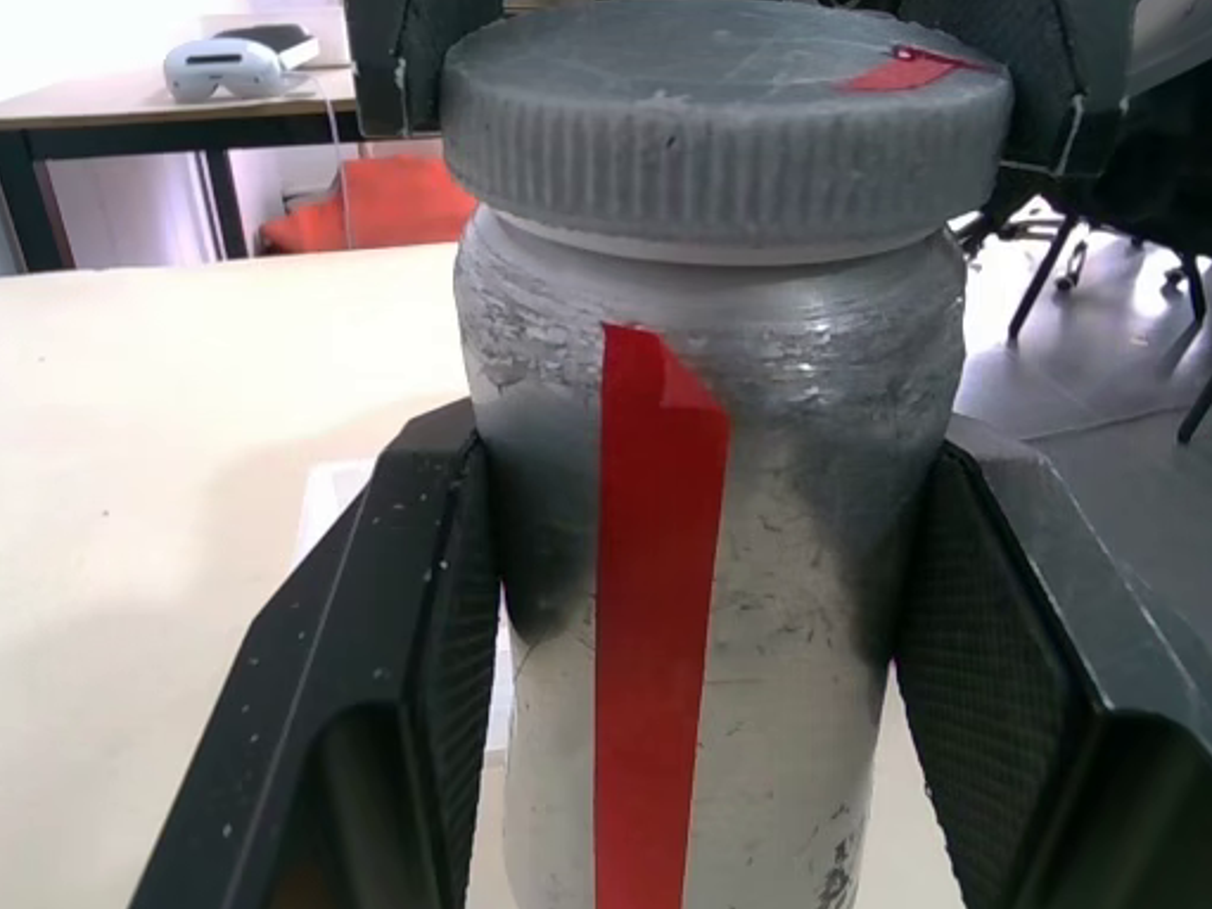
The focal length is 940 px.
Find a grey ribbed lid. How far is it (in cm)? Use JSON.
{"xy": [703, 119], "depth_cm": 6.0}
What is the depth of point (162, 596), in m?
0.353
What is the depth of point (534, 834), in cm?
9.5
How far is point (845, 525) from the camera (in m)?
0.075
